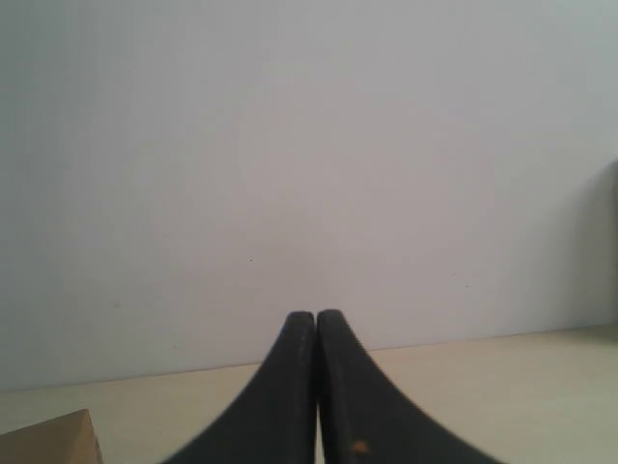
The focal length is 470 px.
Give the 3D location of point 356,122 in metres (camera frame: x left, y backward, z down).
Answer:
(-0.065, -0.630, -0.121)

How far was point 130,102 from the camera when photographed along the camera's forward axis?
66.0cm

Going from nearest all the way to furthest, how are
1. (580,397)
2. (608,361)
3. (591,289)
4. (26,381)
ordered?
(580,397)
(608,361)
(591,289)
(26,381)

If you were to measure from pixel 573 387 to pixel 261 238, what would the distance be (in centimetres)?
42.0

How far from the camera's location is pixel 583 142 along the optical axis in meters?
0.609

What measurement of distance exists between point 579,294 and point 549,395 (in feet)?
0.610

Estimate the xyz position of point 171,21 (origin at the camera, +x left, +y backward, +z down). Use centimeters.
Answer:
(17.9, -63.2, -25.2)

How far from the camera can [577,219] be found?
631 mm

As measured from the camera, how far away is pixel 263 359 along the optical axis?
0.720m

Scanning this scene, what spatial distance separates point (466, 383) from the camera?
0.575 metres

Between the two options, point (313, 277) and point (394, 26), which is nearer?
point (394, 26)

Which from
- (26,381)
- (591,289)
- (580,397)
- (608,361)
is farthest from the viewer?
(26,381)

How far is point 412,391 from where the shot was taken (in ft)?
1.895

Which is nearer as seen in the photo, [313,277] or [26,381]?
[313,277]

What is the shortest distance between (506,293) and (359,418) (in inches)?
25.58

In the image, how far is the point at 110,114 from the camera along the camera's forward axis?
0.667 meters

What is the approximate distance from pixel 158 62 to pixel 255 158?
180mm

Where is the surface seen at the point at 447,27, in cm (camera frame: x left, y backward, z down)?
(-17.3, -59.2, -23.0)

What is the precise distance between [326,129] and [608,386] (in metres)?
0.441

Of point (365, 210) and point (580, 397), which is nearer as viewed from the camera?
point (580, 397)

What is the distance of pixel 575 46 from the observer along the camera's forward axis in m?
0.583

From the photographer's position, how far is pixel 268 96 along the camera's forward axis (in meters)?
0.635

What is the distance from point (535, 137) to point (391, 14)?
240 millimetres
